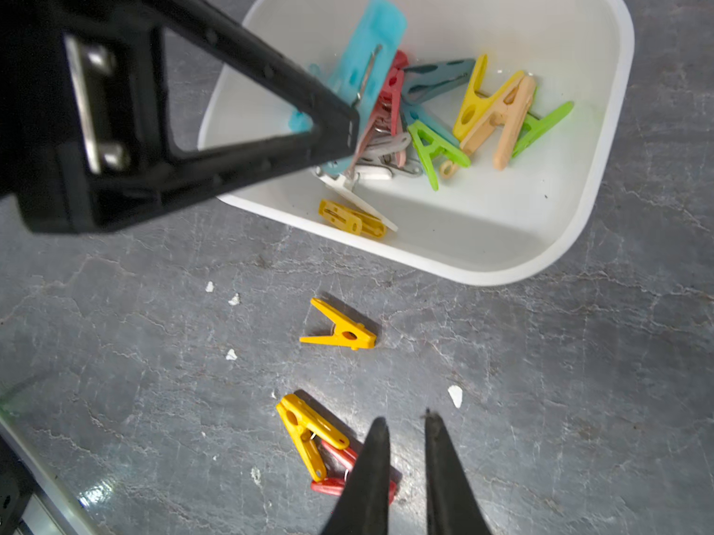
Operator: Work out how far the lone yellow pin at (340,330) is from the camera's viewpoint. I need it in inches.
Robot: 8.9 inches.
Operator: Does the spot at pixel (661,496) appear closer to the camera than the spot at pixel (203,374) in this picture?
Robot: Yes.
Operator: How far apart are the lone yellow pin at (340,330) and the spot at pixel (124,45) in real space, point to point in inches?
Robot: 7.0 inches.
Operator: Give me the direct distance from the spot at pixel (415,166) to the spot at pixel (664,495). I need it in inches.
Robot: 9.0 inches.
